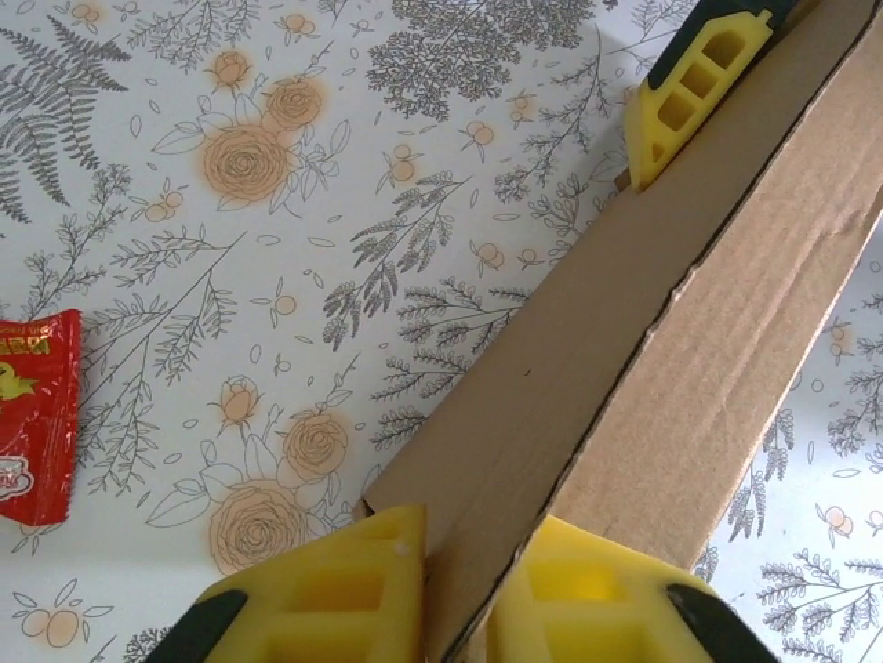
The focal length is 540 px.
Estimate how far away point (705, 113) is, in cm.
18.3
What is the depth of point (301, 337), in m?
0.243
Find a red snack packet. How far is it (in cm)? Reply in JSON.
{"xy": [42, 348], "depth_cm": 21.9}
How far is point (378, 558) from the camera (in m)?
0.072
